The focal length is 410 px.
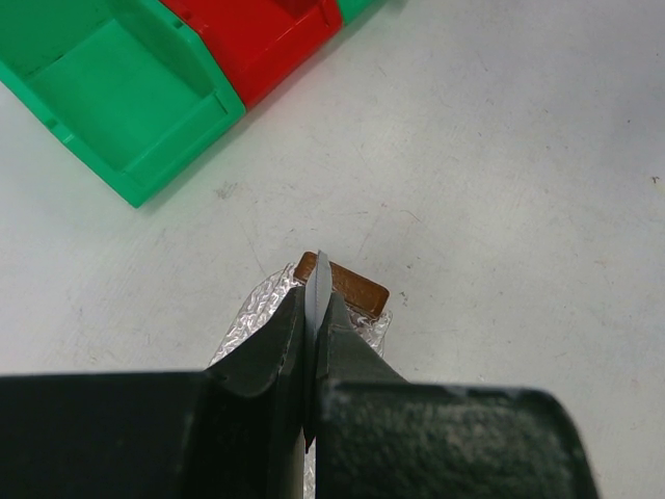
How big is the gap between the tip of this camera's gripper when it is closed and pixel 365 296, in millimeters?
103

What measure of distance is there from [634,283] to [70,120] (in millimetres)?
506

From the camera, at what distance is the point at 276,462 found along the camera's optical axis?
0.063 meters

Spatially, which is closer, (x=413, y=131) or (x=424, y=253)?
(x=424, y=253)

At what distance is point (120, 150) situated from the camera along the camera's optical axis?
0.344 metres

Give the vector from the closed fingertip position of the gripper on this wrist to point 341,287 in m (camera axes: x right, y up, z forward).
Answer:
(0.012, -0.003, 0.100)

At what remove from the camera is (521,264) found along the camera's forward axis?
1.136 ft

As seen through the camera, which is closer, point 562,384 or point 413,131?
point 562,384

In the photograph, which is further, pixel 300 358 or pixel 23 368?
pixel 23 368

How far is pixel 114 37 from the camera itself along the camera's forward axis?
36.9 cm

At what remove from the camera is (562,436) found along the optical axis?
0.031 metres

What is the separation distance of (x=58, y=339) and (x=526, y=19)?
1.693 ft

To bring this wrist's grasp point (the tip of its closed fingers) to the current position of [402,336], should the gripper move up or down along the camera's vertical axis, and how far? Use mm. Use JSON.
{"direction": "down", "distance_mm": 49}

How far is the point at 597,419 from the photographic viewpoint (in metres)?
0.319

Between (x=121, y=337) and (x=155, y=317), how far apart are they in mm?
29

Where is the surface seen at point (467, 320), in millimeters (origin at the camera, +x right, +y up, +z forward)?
(111, -54, 332)

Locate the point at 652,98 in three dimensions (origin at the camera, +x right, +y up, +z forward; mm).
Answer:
(313, 151, 393)

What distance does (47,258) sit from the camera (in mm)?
326

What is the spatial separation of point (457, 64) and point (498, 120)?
6.7 cm

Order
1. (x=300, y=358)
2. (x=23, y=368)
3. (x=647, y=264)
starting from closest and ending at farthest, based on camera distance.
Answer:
(x=300, y=358), (x=23, y=368), (x=647, y=264)

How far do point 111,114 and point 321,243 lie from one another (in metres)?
0.215

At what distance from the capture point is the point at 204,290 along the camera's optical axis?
0.327 metres

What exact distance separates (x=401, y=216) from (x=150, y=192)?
20.5 centimetres

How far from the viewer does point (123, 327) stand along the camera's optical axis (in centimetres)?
31.6

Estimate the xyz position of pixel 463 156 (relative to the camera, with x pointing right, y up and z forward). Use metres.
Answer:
(0.120, 0.088, 0.367)

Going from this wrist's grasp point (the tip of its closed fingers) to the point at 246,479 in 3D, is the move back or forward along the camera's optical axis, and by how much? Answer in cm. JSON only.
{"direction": "back", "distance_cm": 9.7}

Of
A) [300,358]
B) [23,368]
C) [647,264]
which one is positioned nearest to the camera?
[300,358]
